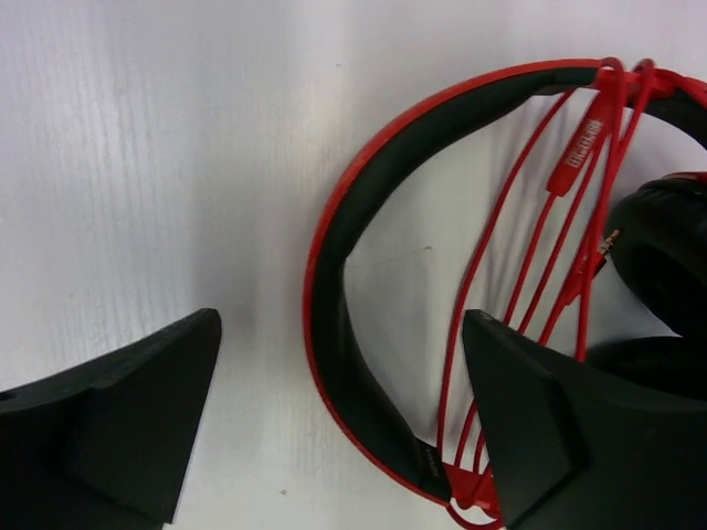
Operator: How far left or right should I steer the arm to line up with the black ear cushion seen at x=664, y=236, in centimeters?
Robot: 11.4 right
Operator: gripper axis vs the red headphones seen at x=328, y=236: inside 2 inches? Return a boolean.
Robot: true
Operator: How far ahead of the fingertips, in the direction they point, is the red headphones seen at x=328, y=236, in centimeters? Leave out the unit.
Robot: 1.2
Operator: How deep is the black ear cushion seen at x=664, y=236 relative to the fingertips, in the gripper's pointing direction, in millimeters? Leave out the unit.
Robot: 22
